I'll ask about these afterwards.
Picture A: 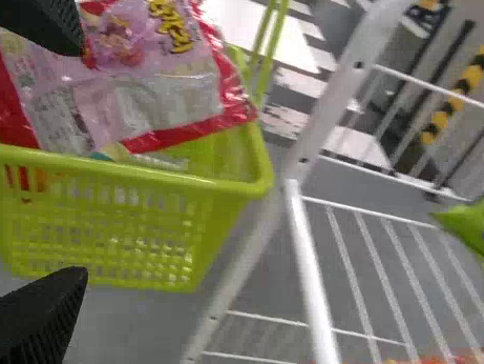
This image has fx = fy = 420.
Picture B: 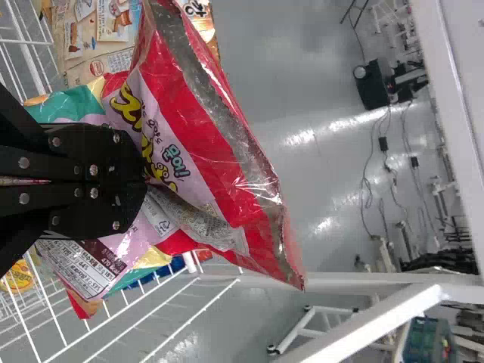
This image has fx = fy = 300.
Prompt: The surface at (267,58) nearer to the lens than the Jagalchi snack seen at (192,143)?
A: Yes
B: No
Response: B: No

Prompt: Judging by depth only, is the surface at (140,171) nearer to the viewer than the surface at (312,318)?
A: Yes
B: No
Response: A: Yes

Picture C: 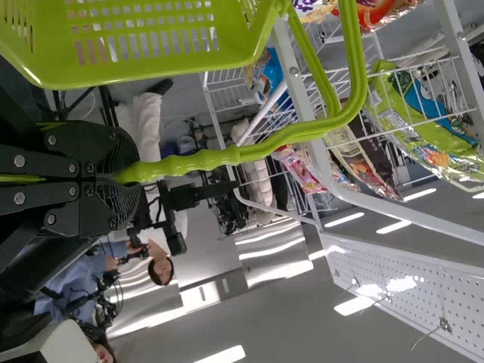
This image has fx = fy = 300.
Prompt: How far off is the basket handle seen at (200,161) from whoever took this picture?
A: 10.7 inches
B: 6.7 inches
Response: B: 6.7 inches

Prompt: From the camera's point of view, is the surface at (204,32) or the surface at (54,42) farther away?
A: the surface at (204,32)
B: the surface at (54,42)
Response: A: the surface at (204,32)

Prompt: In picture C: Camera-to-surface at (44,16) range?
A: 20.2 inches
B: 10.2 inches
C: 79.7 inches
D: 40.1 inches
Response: B: 10.2 inches

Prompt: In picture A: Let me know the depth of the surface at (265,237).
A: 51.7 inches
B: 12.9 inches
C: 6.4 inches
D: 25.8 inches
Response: B: 12.9 inches

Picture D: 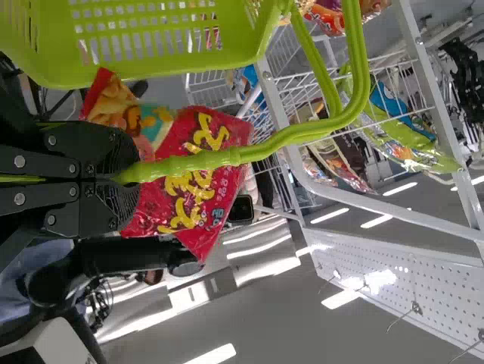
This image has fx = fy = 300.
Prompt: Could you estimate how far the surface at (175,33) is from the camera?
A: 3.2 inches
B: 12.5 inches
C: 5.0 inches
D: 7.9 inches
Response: B: 12.5 inches

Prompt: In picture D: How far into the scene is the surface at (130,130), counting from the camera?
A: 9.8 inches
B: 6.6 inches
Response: A: 9.8 inches

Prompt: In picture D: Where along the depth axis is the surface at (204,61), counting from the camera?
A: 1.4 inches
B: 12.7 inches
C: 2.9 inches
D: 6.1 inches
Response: B: 12.7 inches

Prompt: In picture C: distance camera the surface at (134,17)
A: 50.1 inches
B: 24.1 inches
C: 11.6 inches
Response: C: 11.6 inches

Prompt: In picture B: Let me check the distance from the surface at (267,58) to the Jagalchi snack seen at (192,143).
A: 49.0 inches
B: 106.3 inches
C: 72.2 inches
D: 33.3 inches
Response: B: 106.3 inches

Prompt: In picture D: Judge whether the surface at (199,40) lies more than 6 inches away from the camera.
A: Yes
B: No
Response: A: Yes

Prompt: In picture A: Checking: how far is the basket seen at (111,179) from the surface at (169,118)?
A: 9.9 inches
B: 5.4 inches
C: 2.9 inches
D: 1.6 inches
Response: C: 2.9 inches

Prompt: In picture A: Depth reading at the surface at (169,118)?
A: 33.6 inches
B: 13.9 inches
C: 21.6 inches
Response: B: 13.9 inches

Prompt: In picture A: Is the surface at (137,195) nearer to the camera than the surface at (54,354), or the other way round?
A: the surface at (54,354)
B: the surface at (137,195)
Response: A: the surface at (54,354)

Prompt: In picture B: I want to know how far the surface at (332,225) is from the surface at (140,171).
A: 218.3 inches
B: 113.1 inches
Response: B: 113.1 inches

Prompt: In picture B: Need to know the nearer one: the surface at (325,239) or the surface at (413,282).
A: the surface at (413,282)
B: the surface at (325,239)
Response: A: the surface at (413,282)

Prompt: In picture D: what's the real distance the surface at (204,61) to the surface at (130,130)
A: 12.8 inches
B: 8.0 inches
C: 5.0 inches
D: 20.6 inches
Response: C: 5.0 inches

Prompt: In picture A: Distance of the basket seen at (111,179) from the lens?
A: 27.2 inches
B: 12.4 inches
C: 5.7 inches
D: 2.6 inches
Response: B: 12.4 inches

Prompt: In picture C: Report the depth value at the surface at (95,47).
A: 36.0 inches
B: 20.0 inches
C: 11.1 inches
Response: C: 11.1 inches

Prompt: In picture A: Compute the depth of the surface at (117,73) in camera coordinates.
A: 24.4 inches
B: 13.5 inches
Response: B: 13.5 inches

